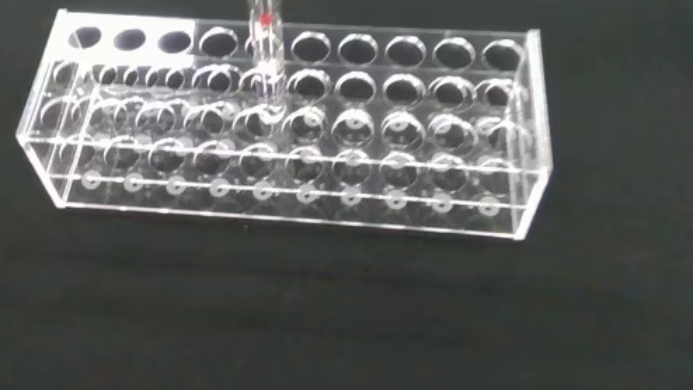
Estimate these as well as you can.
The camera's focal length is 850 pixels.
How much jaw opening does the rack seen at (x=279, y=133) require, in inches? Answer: 4.1 inches or so.
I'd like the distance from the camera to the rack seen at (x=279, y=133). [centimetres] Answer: 42.8 centimetres from the camera.
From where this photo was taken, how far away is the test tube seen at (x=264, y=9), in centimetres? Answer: It's roughly 40.4 centimetres from the lens.
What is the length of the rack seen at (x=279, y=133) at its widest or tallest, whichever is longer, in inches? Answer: It's 9.7 inches long.
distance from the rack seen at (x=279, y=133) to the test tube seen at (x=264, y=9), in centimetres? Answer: Estimated: 6.6 centimetres.
